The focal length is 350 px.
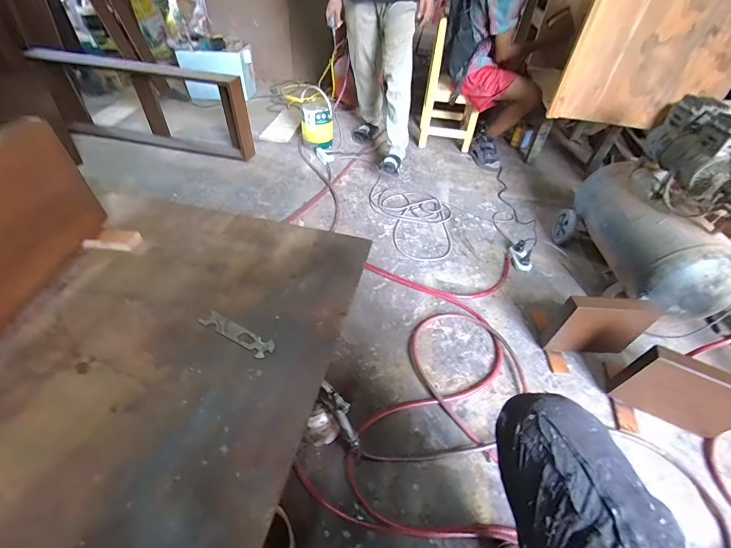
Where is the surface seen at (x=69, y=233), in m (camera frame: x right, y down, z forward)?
(-0.546, -0.075, 0.640)

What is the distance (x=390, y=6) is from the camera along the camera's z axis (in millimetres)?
1531

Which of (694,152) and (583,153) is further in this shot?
(583,153)

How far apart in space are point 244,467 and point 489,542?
594 mm

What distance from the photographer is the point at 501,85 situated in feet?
5.51

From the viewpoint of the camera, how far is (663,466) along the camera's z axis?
84.8cm

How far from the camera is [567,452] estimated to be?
42.8 cm

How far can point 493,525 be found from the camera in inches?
29.11

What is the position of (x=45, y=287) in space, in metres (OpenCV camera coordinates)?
(-0.559, 0.023, 0.605)

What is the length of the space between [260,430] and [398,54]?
159.4cm

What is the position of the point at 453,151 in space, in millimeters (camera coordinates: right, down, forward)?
(508, -706, 2001)

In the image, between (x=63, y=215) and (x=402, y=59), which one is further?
(x=402, y=59)

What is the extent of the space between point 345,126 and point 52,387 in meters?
2.01

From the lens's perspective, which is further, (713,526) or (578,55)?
(578,55)

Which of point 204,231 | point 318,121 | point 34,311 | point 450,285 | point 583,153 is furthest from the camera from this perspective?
point 583,153

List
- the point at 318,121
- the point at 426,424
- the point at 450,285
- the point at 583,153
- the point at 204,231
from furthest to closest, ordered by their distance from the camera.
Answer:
1. the point at 583,153
2. the point at 318,121
3. the point at 450,285
4. the point at 426,424
5. the point at 204,231

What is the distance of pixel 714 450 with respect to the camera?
35.49 inches

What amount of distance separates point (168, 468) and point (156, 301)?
28.1 centimetres

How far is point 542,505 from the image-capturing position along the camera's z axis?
1.383 ft

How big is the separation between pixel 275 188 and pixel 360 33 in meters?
0.84

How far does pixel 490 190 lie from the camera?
1759 mm

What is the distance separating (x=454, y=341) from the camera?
3.516 ft

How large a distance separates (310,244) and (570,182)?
1654 mm
